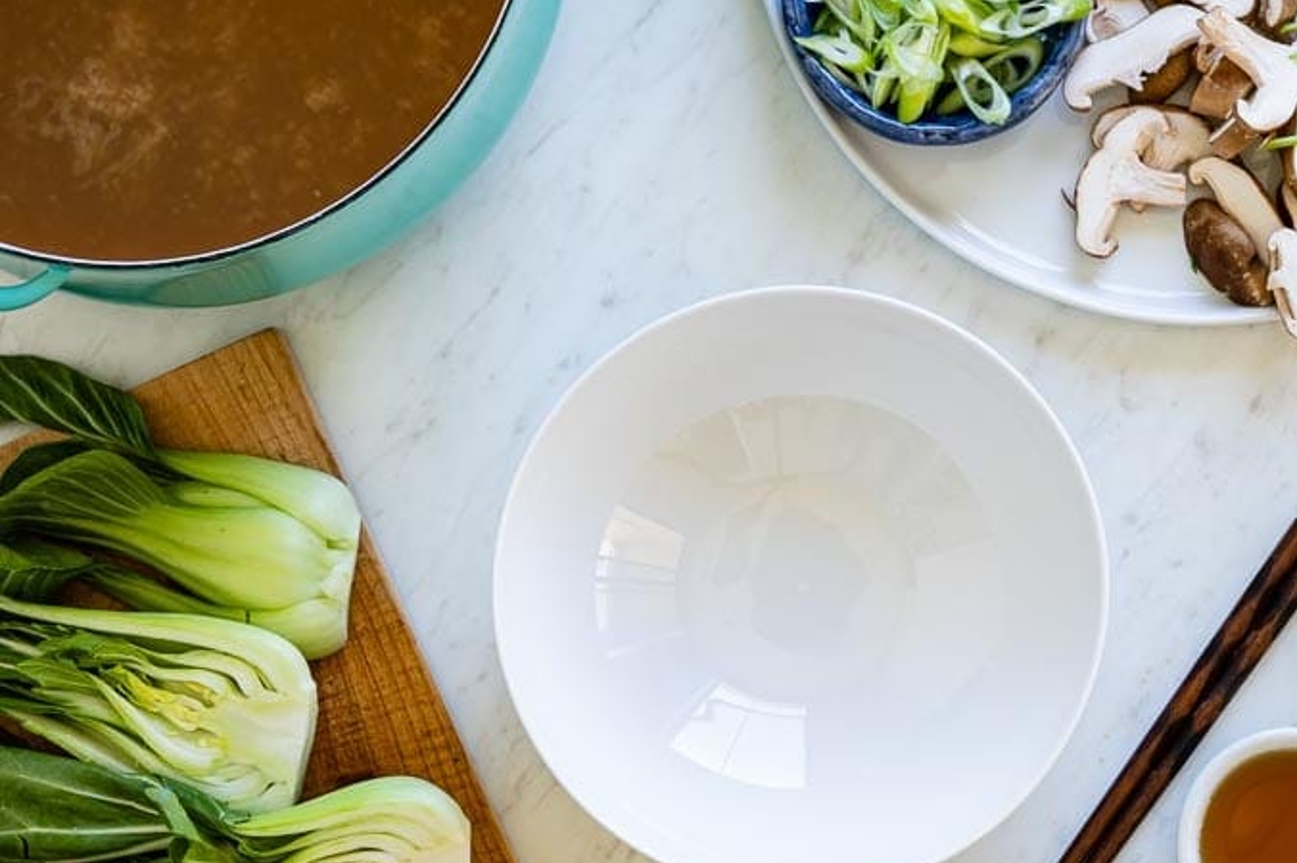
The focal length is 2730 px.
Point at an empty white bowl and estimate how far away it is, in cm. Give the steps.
Position in the image: (801, 587)
Opposite edges: (501, 656), (1100, 524)
Apparent size = √((1100 − 501)² + (656 − 524)²) = 613 px
Physical size ≈ 18.6 cm
Distance = focal length × physical size / apparent size = 2730 × 18.6 / 613 = 82.8 cm
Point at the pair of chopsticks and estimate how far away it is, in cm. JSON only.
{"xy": [1123, 806], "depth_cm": 83.7}
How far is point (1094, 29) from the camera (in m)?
0.822
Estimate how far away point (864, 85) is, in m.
0.809
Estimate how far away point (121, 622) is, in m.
0.816
